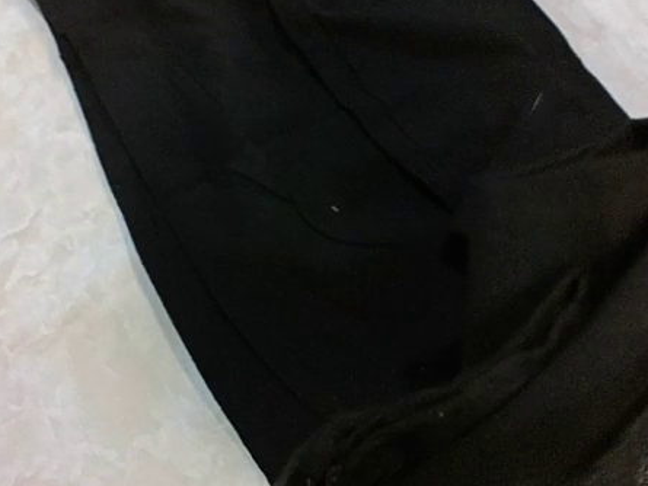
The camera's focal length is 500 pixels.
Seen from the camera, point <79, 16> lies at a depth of 26.5 cm.
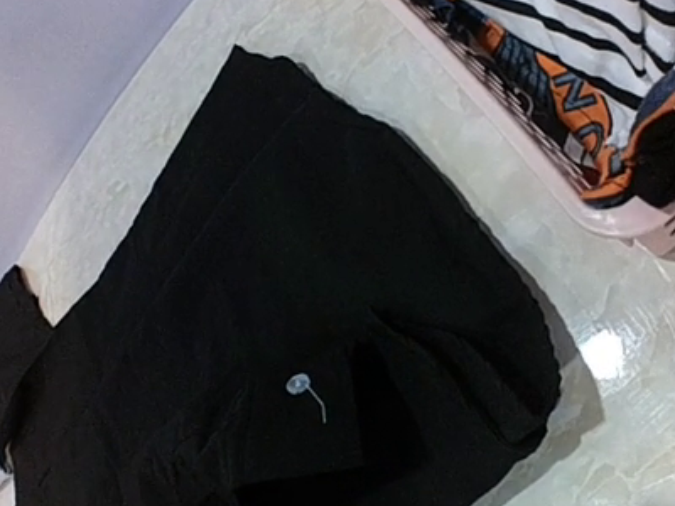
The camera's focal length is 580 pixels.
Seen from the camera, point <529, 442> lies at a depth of 19.3 cm.
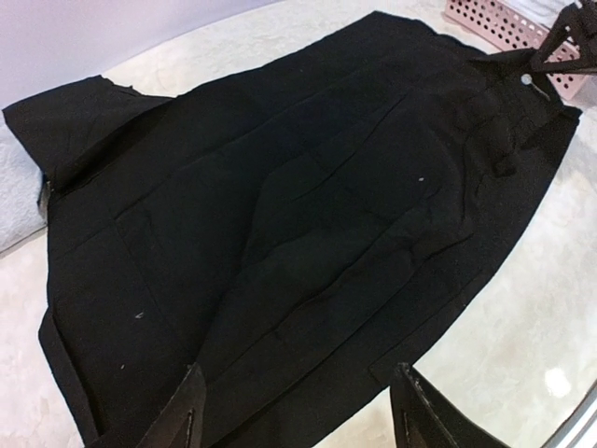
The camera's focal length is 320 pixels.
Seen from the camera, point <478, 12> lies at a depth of 38.4 cm.
